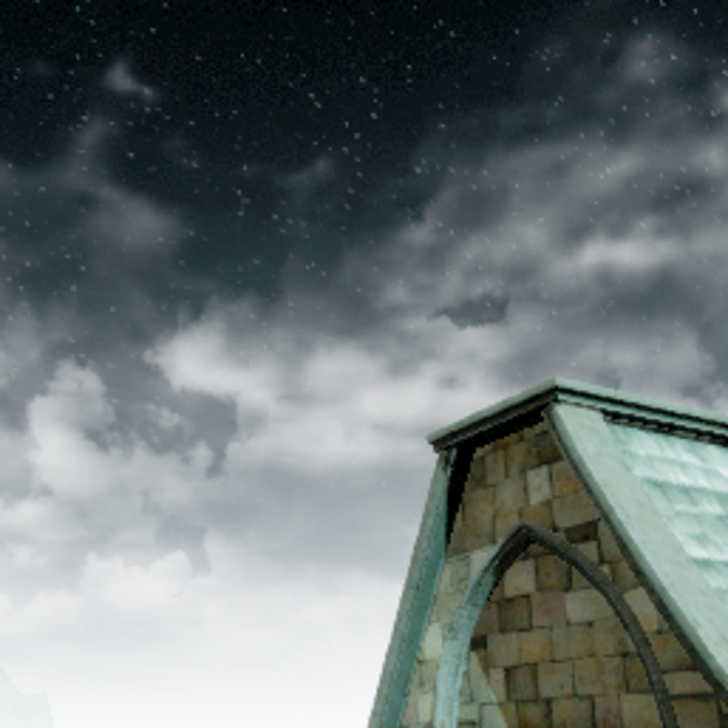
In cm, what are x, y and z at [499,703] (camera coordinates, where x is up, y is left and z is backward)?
(-478, -184, -1230)

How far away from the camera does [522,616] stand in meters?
12.3

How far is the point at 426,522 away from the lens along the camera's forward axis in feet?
43.7

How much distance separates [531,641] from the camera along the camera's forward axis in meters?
12.1

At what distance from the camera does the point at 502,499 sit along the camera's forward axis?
41.8ft

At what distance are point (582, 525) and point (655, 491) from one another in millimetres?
970

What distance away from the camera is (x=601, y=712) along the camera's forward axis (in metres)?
11.0

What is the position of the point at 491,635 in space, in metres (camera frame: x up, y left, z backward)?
(-3.95, -1.75, -12.73)

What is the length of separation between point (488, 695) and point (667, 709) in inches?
123

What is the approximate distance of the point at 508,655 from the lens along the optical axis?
1239 centimetres

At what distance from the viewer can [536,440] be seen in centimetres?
1248

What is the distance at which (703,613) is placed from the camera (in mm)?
9772

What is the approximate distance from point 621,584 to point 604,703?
1520 millimetres

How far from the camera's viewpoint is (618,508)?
10692 mm

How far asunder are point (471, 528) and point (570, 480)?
6.08ft

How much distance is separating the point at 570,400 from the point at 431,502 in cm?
264

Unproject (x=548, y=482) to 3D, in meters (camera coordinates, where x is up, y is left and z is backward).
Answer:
(-1.68, -2.30, -12.14)
